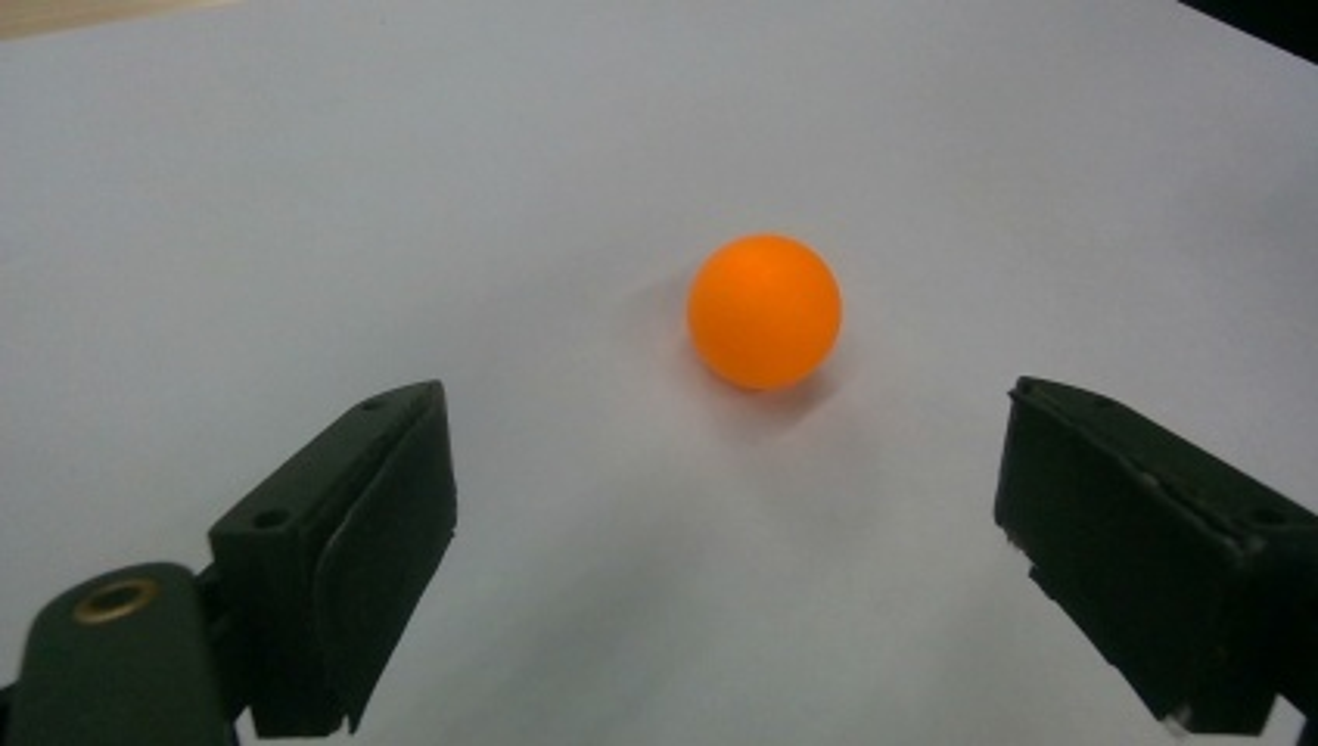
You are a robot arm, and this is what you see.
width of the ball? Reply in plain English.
To grasp the ball, the gripper must open about 0.038 m.
